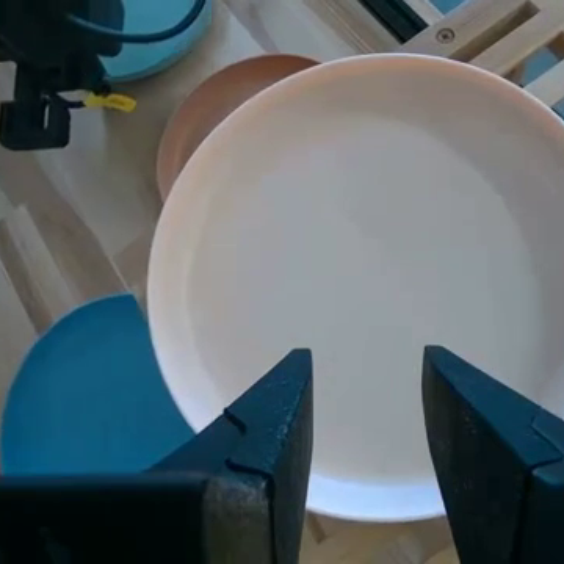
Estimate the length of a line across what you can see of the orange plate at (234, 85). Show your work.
Real size: about 14.4 cm
Edges: (157, 164), (280, 55)
Apparent size = sqrt((280 - 157)^2 + (164 - 55)^2) = 164 px
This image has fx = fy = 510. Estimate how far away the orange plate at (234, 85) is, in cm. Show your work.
Depth = focal length * real size / apparent size = 510 * 14.4 / 164 = 44.8 cm
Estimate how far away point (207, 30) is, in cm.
48.8
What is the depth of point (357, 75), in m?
0.214
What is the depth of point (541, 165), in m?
0.198
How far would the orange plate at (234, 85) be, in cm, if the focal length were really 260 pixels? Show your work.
Depth = focal length * real size / apparent size = 260 * 14.4 / 164 = 22.8 cm
